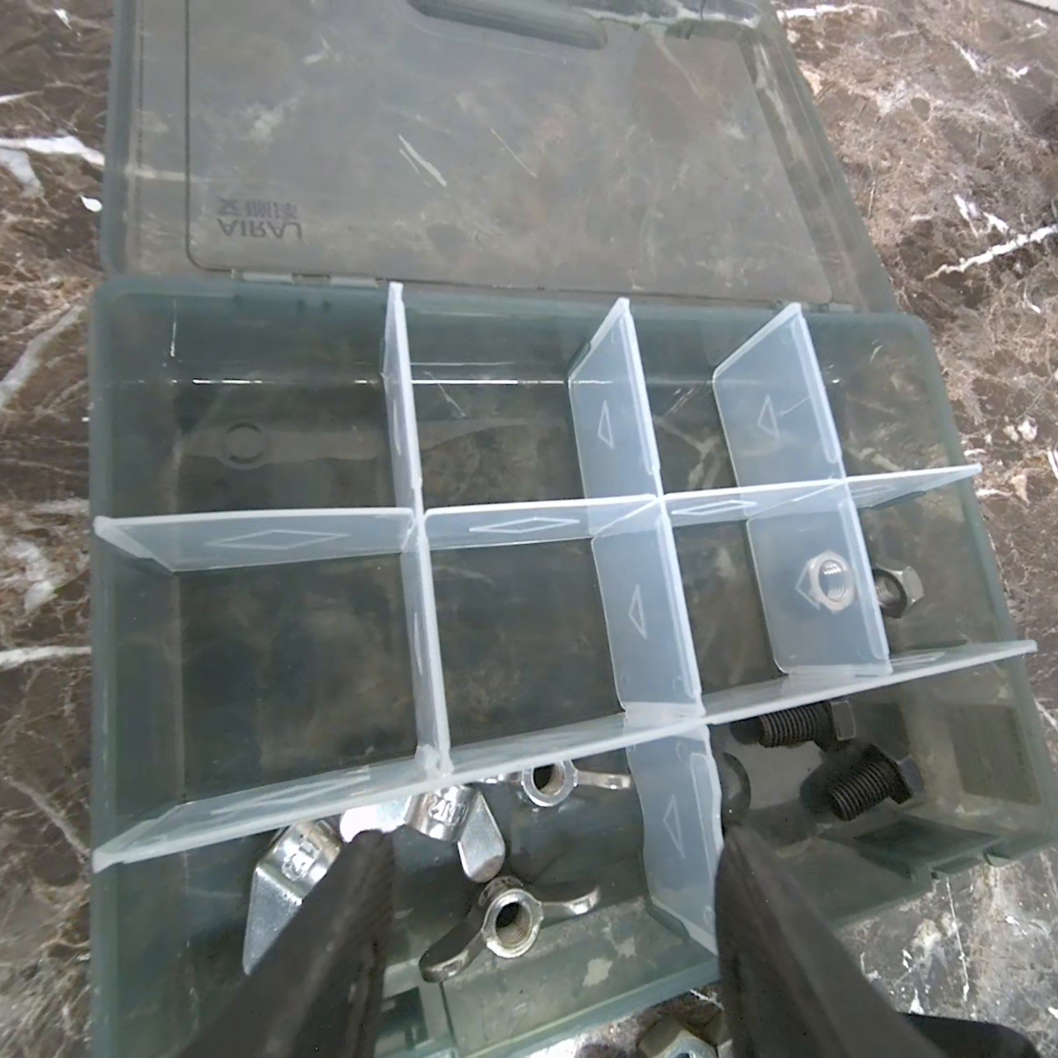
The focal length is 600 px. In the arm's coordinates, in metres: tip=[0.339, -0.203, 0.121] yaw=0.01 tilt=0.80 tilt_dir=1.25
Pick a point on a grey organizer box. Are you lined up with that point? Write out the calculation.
Grey organizer box: at (103, 641)
Going straight down, the gripper lands at: (450, 797)
Error right in the image ≈ -0.087 m
Error up in the image ≈ 0.038 m
Image right, in the arm's axes = (cos(yaw), sin(yaw)) = (cos(0.01), sin(0.01)) = (1.000, 0.010)
Image up, in the arm's axes = (-sin(yaw), cos(yaw)) = (-0.010, 1.000)
Move = error right × image right + error up × image up = -0.087 × (1.000, 0.010) + 0.038 × (-0.010, 1.000) = (-0.087, 0.037) m
Target = tip + move = (0.339, -0.203) + (-0.087, 0.037) = (0.252, -0.166) m
Length of the move = √((-0.087)² + 0.037²) = 0.095 m
Lined up (within 0.02 m)? 0.095 ≥ 0.02, so no
